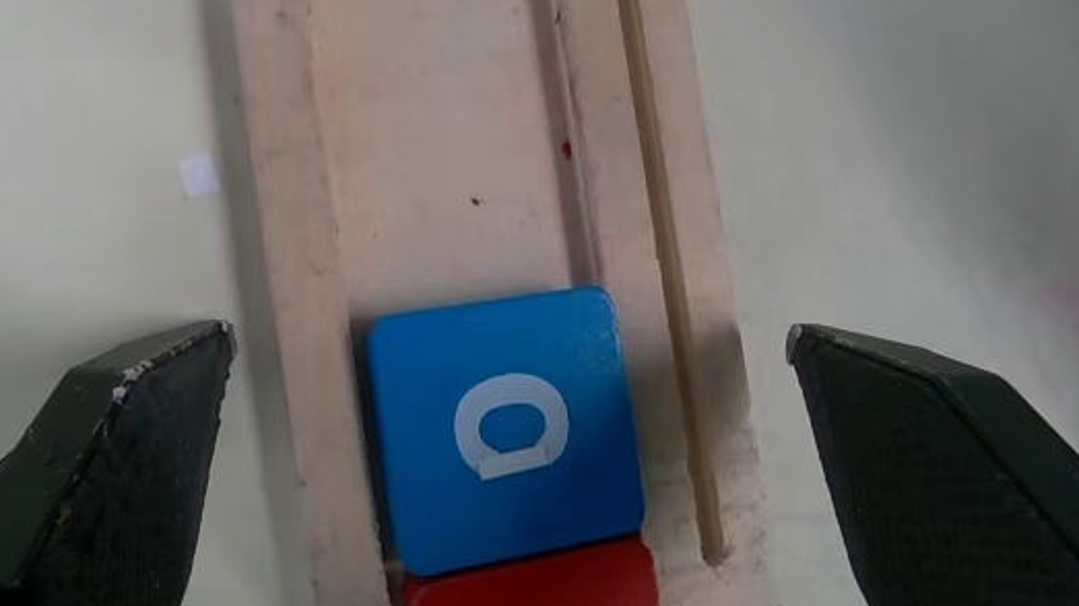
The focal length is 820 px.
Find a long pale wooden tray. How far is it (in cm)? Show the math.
Location: (469, 62)
Endpoints: (277, 321), (722, 256)
Size in pixels = √((722 - 277)² + (321 - 256)²) = 450 px
Physical size ≈ 5.9 cm
Depth = focal length × physical size / size in pixels = 820 × 5.9 / 450 = 10.8 cm
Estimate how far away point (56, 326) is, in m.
0.10
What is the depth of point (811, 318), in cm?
11.9
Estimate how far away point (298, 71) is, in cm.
10.2
